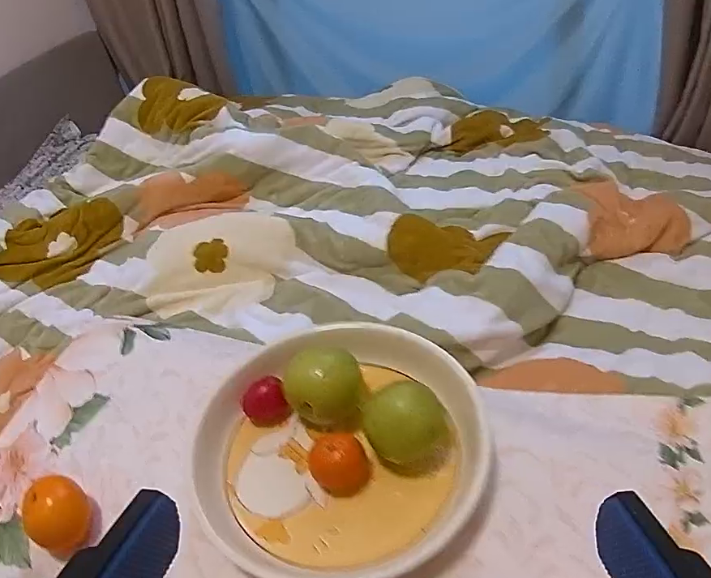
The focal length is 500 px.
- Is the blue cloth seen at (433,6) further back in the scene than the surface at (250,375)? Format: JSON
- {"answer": true}
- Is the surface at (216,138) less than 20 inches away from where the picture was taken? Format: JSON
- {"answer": false}
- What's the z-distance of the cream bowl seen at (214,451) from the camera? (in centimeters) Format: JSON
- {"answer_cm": 33.0}
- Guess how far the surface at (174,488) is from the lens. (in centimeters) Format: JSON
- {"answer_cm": 32.8}
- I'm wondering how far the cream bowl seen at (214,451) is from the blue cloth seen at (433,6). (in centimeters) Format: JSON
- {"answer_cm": 135.7}
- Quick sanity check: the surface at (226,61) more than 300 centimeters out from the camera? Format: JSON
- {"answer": false}
